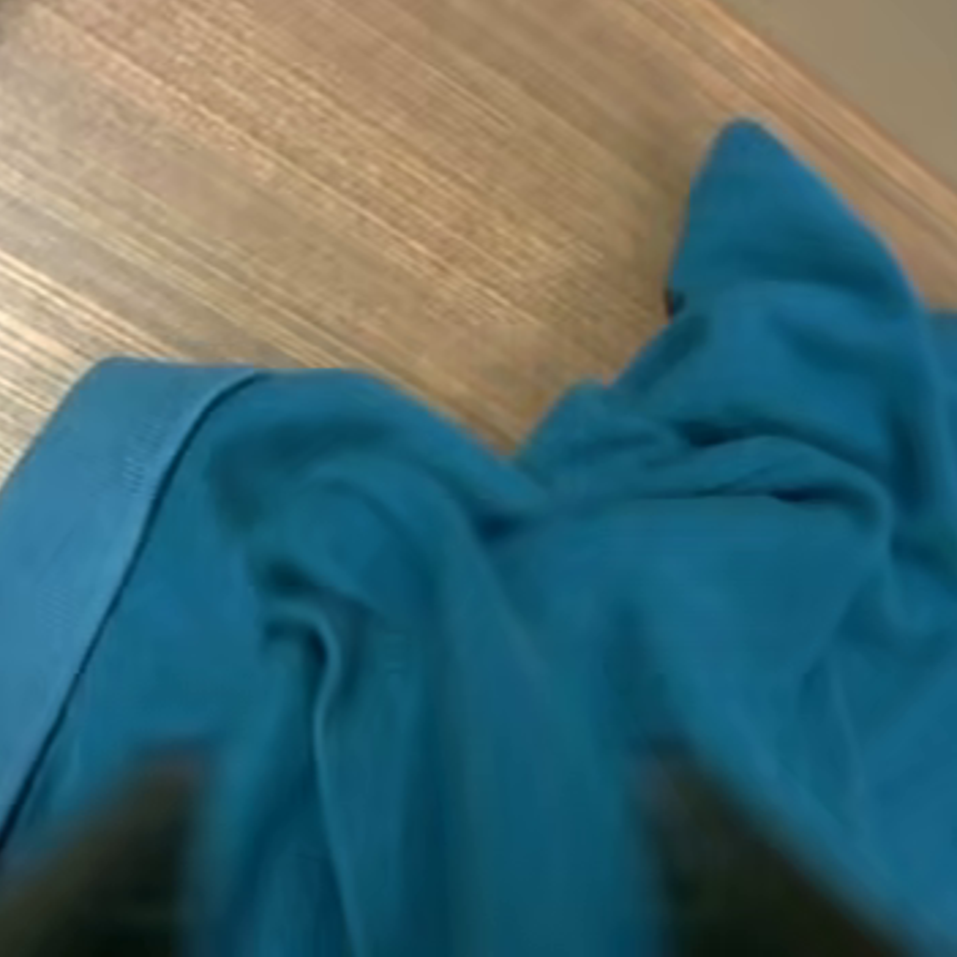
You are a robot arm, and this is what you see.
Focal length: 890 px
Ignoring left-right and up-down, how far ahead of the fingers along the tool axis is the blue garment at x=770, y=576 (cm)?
Roughly 10 centimeters ahead of the tips.
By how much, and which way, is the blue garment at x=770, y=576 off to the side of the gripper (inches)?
Maybe 3 inches right.
